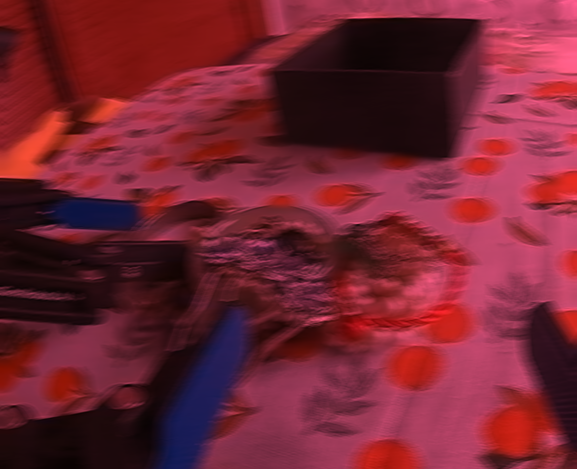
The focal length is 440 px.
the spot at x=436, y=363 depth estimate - 6.1 inches
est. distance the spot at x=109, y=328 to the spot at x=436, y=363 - 6.3 inches
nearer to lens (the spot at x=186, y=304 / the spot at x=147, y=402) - the spot at x=147, y=402
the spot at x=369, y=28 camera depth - 13.3 inches
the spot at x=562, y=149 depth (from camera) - 9.1 inches
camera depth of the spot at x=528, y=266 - 6.9 inches
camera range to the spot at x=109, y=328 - 8.4 inches
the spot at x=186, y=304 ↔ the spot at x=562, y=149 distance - 9.3 inches
